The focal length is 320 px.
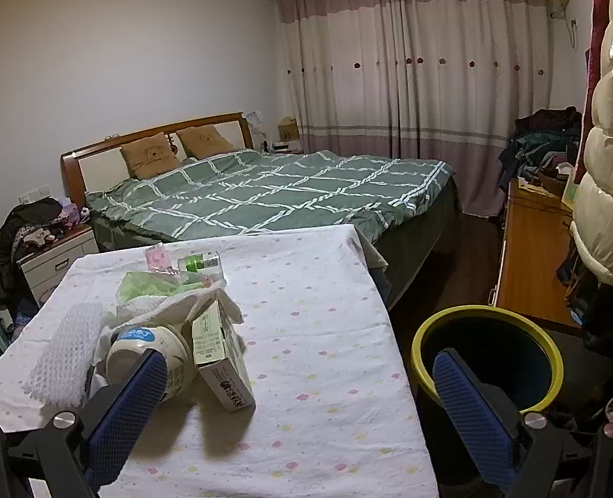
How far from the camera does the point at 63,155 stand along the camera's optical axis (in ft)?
6.09

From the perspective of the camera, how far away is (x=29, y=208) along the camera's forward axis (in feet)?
5.01

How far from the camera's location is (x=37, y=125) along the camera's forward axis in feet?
5.35

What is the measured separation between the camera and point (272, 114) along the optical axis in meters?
3.60

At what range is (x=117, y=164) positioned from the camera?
218.8 centimetres

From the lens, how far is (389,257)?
124.7 centimetres

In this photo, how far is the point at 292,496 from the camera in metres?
0.20

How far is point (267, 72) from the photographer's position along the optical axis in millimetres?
3388

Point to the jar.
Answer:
(152,342)

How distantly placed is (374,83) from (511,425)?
339.6cm

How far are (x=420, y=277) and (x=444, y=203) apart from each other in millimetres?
501

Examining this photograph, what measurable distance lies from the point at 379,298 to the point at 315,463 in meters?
0.27

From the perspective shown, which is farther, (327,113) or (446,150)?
(327,113)

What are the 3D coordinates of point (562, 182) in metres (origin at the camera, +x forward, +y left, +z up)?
(1.359, -1.438, 0.391)

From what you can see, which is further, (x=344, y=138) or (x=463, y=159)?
(x=344, y=138)

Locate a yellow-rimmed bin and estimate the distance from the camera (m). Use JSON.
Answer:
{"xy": [486, 354], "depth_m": 0.475}

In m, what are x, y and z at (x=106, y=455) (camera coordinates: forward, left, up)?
(0.062, 0.055, -0.056)

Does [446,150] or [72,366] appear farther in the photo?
[446,150]

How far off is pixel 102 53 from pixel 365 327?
2874mm

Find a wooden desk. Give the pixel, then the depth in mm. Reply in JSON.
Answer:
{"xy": [528, 261], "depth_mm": 847}
